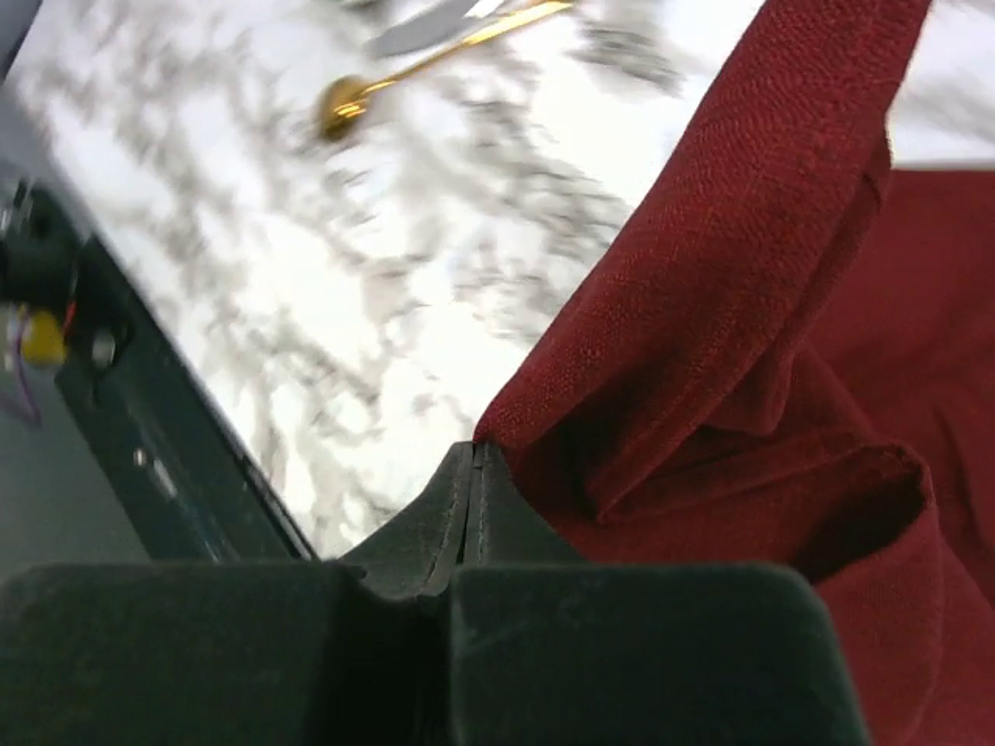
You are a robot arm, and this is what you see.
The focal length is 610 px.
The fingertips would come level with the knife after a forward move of 0.346 m.
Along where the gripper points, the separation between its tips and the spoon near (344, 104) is 0.327 m.
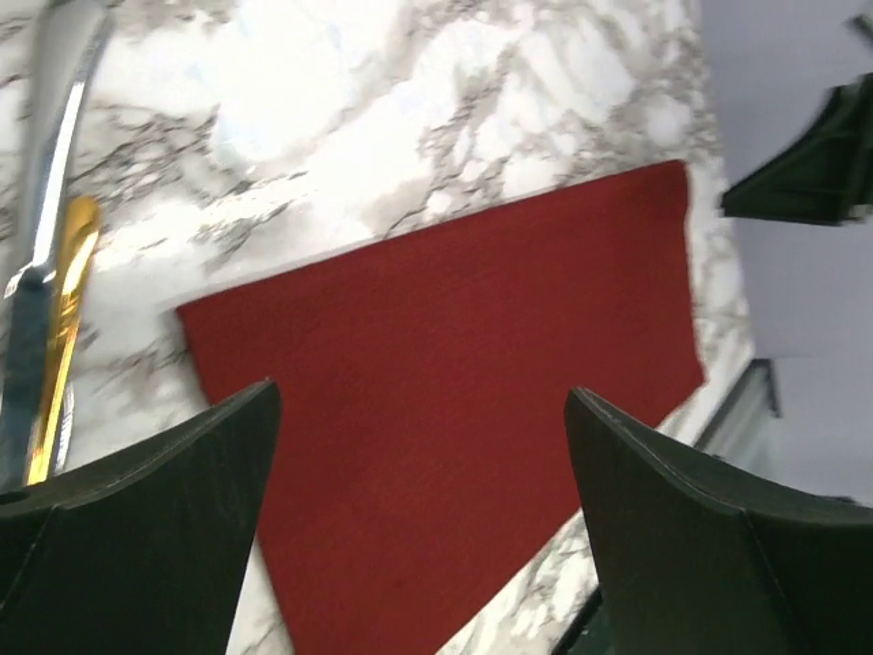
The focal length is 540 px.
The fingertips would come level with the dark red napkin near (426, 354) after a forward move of 0.112 m.
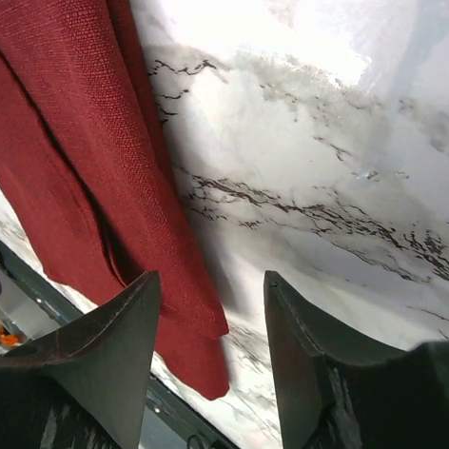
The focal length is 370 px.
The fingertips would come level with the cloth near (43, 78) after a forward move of 0.087 m.
